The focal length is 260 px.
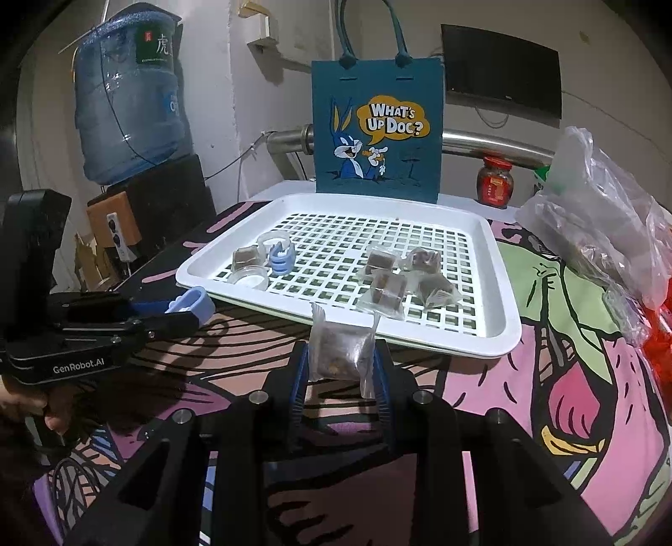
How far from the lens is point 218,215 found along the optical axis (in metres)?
0.460

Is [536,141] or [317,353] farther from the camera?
[536,141]

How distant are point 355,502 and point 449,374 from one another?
0.111 m

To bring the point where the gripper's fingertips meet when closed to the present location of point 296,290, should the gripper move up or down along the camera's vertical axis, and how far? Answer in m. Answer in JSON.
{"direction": "up", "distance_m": 0.028}

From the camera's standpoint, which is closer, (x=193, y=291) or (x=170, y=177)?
(x=193, y=291)

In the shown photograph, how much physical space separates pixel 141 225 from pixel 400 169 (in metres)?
0.516

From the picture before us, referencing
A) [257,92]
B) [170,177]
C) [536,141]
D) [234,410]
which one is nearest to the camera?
[234,410]

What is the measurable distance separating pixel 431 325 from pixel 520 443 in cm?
14.4

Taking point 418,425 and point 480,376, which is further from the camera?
point 480,376

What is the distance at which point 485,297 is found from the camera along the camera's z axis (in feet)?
0.693

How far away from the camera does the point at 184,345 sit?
0.657 feet

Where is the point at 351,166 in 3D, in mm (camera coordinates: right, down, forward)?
(28, -236, 494)

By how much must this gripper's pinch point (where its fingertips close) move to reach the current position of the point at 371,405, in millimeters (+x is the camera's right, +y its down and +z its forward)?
(21, 44, 25)

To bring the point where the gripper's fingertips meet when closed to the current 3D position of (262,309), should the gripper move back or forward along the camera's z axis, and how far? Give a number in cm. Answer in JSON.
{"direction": "forward", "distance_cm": 5.9}

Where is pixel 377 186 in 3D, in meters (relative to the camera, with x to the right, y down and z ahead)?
(0.080, -0.193, 0.493)

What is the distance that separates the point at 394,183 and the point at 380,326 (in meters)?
0.397

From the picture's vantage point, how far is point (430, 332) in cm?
15.4

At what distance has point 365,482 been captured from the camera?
111 millimetres

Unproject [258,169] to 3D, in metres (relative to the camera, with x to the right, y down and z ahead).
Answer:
(-0.201, -0.284, 0.589)

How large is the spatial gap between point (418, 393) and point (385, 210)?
1.051 feet

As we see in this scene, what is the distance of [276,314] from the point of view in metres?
0.185

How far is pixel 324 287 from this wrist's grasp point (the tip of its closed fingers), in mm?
117

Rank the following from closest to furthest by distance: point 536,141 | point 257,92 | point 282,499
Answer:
1. point 282,499
2. point 257,92
3. point 536,141

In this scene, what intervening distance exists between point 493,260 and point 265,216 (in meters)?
0.302

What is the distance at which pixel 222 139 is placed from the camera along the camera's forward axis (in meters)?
0.500

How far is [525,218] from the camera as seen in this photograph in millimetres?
341

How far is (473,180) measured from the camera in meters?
1.320
